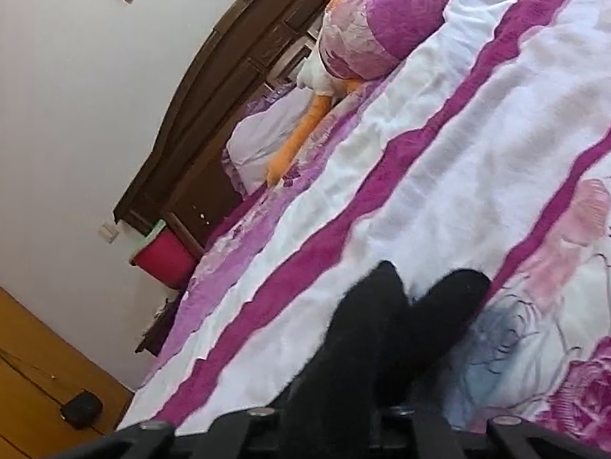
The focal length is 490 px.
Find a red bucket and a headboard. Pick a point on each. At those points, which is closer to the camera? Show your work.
Red bucket: at (163, 259), depth ≈ 208.8 cm
Headboard: at (258, 41), depth ≈ 186.4 cm
Comparison: 186.4 < 208.8
Closer: headboard
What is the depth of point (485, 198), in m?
0.276
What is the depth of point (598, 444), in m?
0.126
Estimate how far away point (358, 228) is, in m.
0.421
